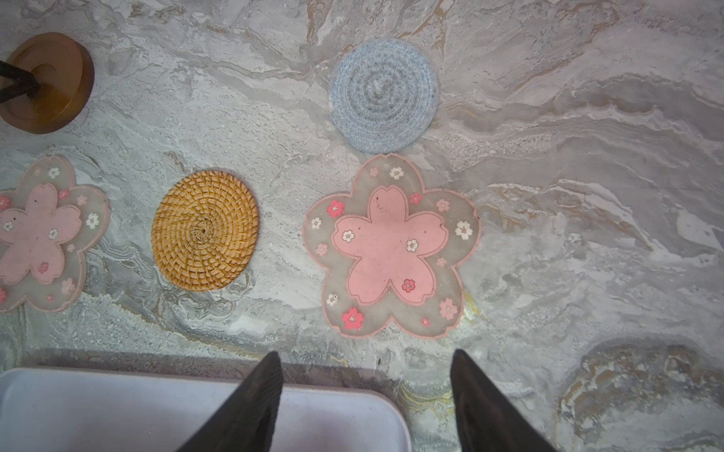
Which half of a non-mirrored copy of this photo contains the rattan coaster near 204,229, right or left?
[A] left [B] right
A
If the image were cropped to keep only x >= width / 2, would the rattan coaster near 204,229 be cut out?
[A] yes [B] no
A
